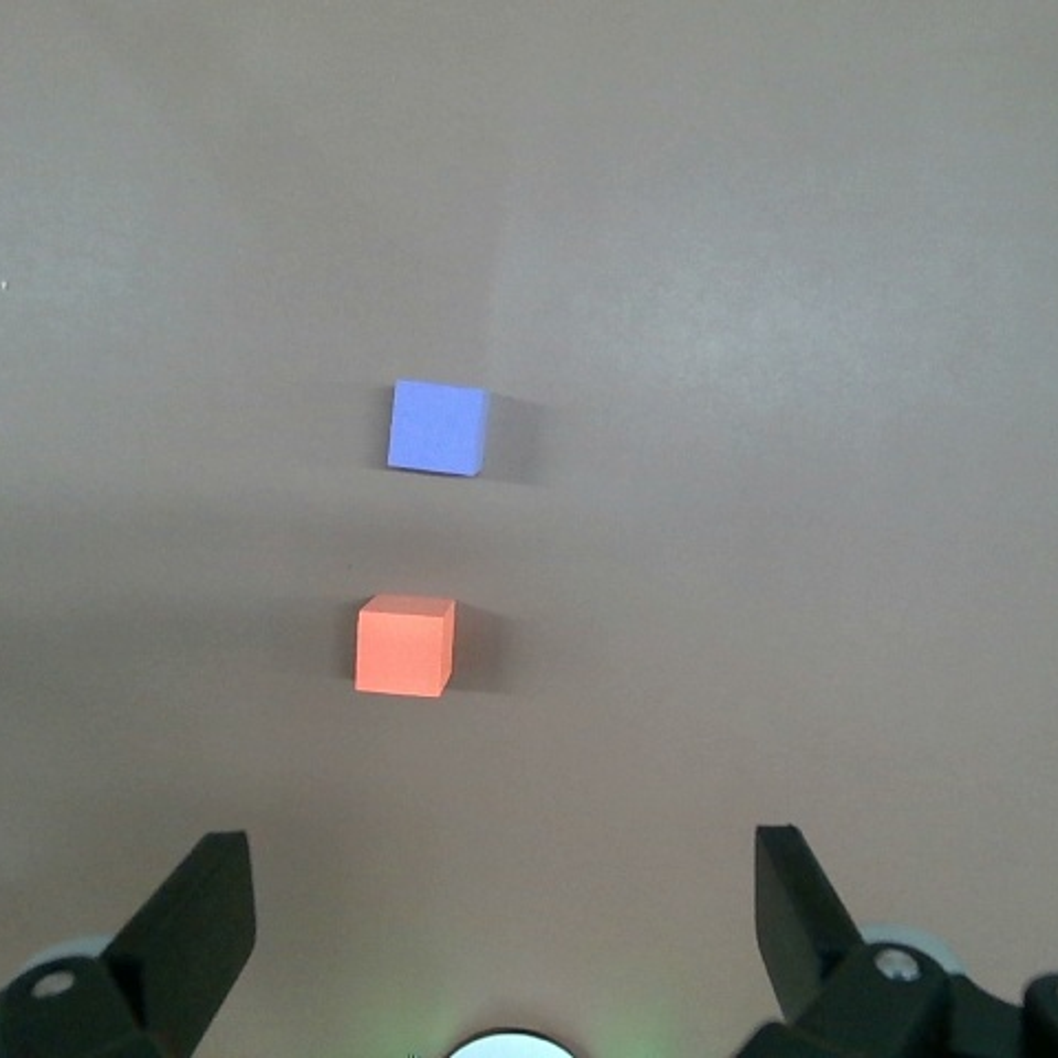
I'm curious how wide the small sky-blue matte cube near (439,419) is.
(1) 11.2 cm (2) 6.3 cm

(2) 6.3 cm

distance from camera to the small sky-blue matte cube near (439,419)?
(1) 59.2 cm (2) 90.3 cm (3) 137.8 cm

(1) 59.2 cm

